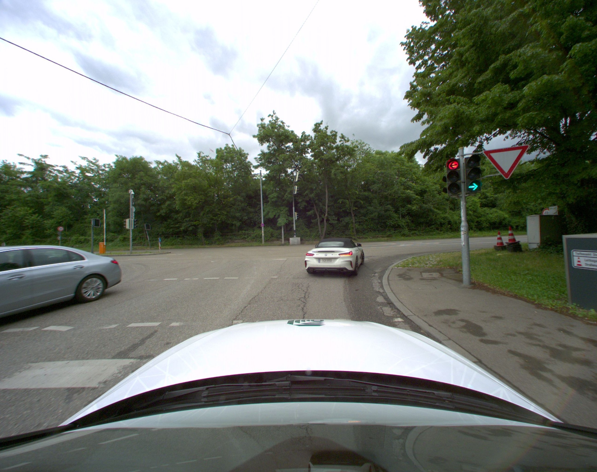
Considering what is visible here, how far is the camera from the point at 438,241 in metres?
24.5

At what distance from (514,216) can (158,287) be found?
42.8 meters

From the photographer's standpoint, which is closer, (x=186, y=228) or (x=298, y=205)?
(x=186, y=228)

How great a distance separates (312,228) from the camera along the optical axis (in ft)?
112

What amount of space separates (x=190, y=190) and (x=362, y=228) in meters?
23.3

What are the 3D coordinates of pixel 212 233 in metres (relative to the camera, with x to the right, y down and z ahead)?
(-13.10, -0.24, 32.44)

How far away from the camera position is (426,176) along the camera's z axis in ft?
28.6

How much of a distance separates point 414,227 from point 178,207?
32297 mm

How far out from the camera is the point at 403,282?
6.58m

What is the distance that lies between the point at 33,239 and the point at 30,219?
2.87 meters

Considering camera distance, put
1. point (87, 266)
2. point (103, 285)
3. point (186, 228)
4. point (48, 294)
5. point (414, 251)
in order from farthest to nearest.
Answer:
1. point (186, 228)
2. point (414, 251)
3. point (103, 285)
4. point (87, 266)
5. point (48, 294)

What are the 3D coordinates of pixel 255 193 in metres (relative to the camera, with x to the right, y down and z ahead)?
(-7.59, -6.39, 35.63)

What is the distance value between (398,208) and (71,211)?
49.5 m

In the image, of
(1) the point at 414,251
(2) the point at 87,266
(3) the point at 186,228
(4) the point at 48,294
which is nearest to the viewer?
(4) the point at 48,294

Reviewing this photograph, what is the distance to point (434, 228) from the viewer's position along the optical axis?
3183 centimetres

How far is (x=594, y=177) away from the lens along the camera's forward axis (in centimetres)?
559

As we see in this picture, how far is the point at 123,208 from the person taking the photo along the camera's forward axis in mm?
29763

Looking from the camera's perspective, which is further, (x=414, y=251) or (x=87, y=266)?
(x=414, y=251)

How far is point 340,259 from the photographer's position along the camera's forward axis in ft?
23.9

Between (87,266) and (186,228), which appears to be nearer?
(87,266)

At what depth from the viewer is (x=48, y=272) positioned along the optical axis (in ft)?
15.0

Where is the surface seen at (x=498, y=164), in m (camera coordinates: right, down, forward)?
(4.62, -1.63, 5.27)

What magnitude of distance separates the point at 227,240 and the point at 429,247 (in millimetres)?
24763
